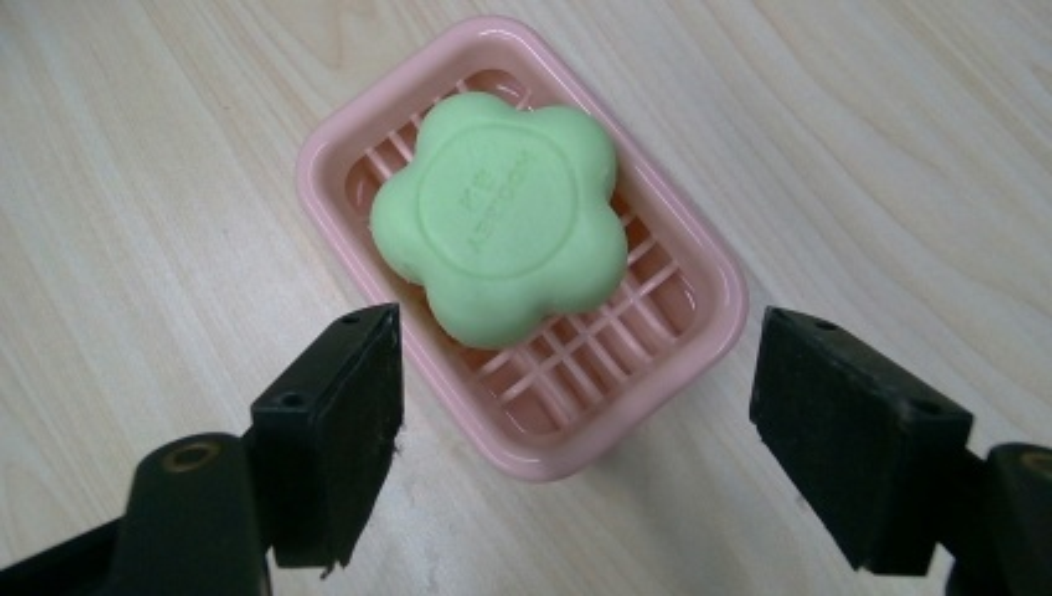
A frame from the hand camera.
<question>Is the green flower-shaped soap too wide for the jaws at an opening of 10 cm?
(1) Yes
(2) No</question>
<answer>2</answer>
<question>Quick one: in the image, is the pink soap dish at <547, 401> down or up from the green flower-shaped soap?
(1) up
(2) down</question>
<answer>2</answer>
